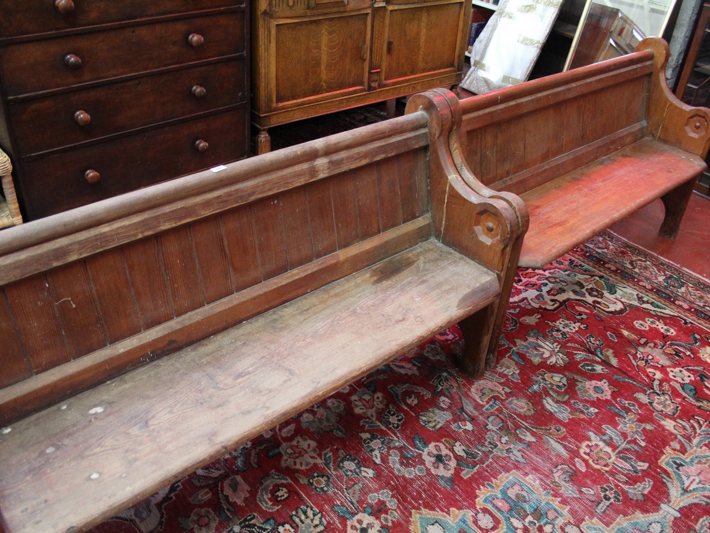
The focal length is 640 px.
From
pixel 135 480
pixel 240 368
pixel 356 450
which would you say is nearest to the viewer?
pixel 135 480

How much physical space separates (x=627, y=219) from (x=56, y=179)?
3214 millimetres

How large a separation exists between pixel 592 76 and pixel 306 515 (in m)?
2.38

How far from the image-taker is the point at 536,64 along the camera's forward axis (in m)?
5.64

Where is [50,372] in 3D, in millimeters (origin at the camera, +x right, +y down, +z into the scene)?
(-803, 280, 1709)

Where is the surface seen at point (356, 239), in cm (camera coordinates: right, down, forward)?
(1, -10, 232)

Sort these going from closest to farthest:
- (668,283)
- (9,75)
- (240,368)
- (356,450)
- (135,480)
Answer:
(135,480), (240,368), (356,450), (9,75), (668,283)

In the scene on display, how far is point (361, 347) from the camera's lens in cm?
200

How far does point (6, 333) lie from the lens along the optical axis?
1608 millimetres

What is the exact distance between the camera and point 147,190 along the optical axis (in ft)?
5.62

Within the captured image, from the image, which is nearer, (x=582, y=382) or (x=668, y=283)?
(x=582, y=382)

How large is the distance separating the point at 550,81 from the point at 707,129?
1.19 m

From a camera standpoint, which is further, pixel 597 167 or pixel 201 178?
pixel 597 167

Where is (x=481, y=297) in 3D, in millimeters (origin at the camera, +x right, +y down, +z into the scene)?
(446, 110, 2244)

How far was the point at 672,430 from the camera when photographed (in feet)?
8.01

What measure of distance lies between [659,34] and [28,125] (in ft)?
13.4

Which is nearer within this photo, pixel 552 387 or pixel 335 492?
pixel 335 492

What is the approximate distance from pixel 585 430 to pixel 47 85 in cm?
270

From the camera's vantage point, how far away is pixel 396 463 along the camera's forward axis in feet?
7.28

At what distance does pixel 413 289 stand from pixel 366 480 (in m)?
0.67

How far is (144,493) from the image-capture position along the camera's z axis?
1.53 meters

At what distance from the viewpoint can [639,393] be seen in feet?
8.52

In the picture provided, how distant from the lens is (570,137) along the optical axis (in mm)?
3141
